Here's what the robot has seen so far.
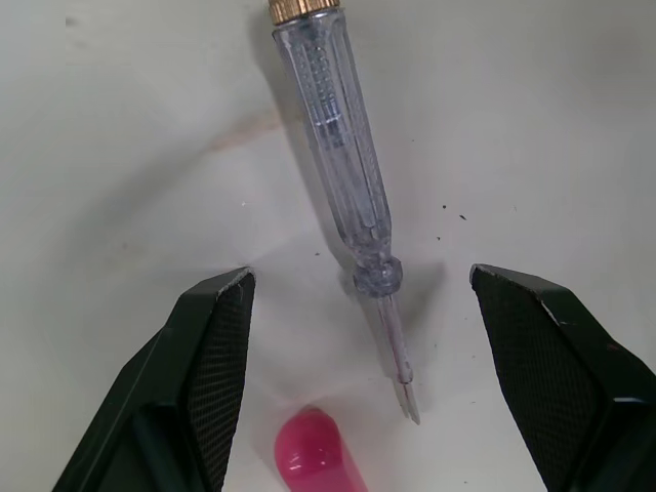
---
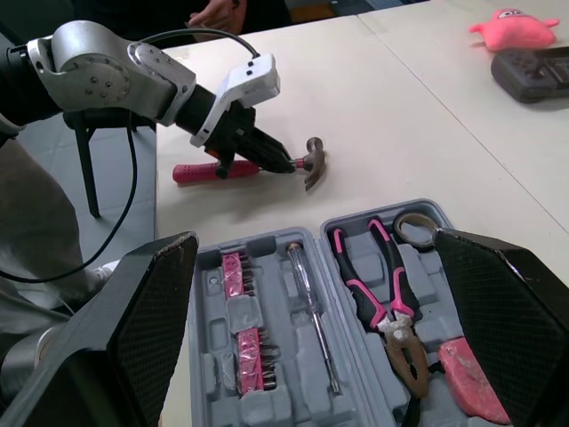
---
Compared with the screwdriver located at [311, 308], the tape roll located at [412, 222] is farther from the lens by 1.9 inches.
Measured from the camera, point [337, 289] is 11.6 inches away.
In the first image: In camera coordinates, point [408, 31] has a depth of 3.2 inches.
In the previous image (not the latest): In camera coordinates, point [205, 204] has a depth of 3.6 inches.
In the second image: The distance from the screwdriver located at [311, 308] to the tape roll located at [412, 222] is 5.3 inches.
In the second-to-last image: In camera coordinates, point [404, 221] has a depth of 4.0 inches.
